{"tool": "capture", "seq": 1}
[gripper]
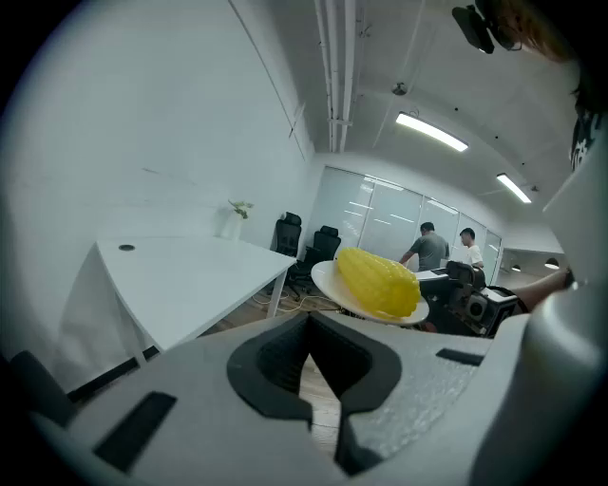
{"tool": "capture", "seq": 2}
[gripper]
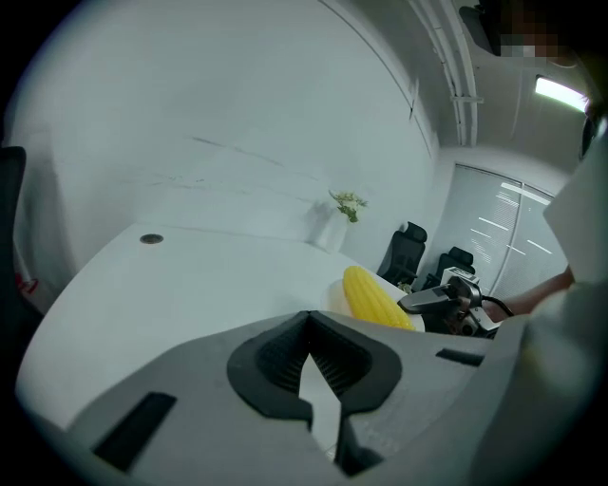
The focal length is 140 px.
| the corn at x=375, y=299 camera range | 0.17 m |
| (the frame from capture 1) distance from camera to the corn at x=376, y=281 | 0.13 m |
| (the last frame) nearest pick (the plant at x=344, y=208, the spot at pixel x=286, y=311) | the spot at pixel x=286, y=311 |
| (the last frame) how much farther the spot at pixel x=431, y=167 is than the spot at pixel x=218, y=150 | 1.13 m |
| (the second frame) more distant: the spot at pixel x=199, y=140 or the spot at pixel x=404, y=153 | the spot at pixel x=404, y=153 |
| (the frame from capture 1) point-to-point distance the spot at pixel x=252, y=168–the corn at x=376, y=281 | 1.39 m |
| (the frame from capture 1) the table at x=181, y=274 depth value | 0.37 m |
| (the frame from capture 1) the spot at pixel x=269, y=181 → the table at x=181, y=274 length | 1.41 m |
